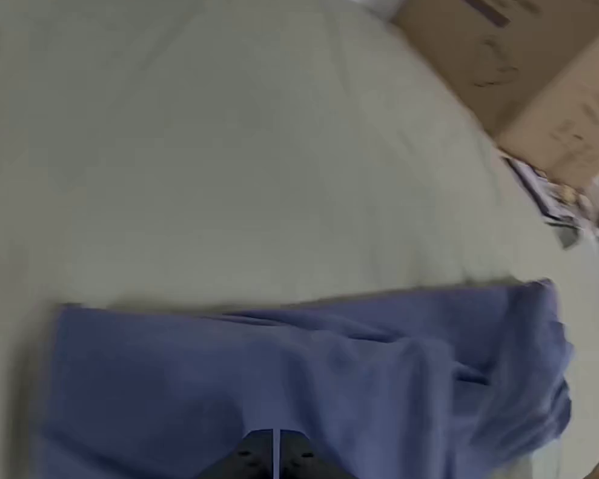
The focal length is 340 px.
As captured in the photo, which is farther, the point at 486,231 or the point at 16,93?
the point at 486,231

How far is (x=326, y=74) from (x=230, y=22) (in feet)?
0.48

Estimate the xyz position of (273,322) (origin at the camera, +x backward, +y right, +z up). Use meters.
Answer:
(-0.177, -0.014, -0.044)

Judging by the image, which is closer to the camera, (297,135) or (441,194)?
(297,135)

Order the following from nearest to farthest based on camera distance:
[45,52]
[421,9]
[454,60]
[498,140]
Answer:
1. [45,52]
2. [498,140]
3. [454,60]
4. [421,9]

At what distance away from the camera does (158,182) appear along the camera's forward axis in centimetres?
20.0

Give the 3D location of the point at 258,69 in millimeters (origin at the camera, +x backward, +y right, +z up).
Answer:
(-335, -40, 179)

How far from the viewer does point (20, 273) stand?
133mm

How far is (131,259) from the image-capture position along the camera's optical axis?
16.5 centimetres

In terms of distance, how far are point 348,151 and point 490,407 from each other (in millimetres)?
244

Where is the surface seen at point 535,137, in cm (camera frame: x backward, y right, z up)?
(-62.5, 51.2, 23.6)

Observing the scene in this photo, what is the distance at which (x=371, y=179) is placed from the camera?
303 millimetres

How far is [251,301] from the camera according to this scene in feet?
0.60

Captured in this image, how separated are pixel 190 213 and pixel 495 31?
0.80m

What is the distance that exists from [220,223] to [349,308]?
0.09 m

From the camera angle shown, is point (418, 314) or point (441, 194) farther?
point (441, 194)

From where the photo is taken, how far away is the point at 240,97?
0.950 ft

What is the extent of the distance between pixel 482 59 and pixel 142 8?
68.4cm

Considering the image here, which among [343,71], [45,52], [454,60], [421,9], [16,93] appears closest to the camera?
[16,93]

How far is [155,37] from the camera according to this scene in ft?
0.99

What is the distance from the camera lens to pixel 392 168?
0.33 m

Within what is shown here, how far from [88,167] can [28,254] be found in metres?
0.07

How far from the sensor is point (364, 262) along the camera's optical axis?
0.788 feet
